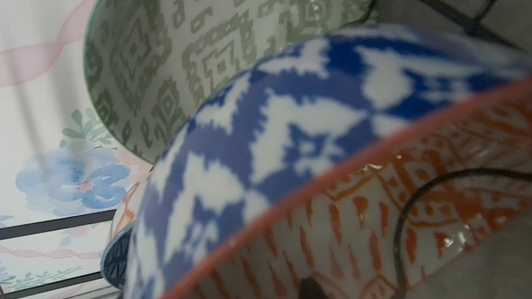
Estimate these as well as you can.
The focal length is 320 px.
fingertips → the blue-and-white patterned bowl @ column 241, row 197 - 0.06 m
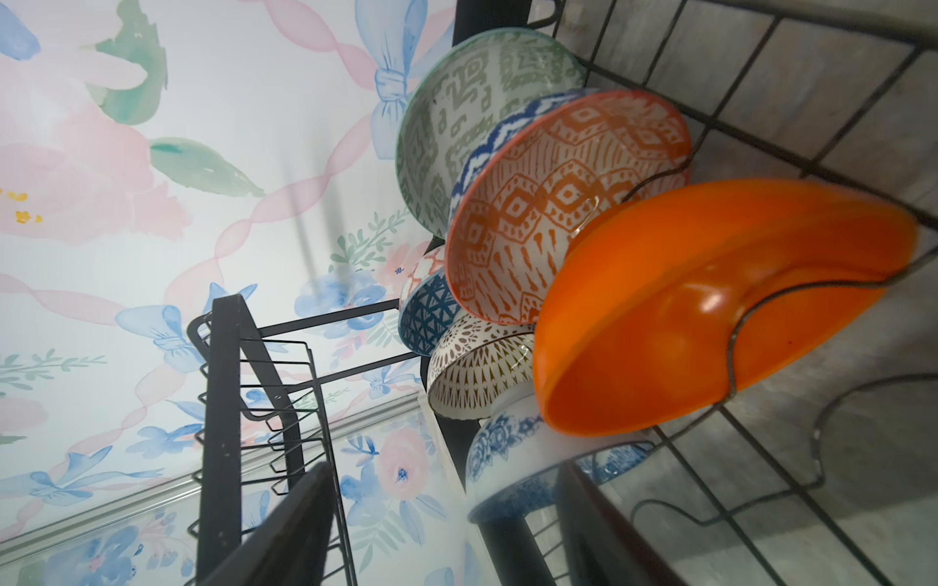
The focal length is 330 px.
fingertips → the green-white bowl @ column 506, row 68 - 0.18 m
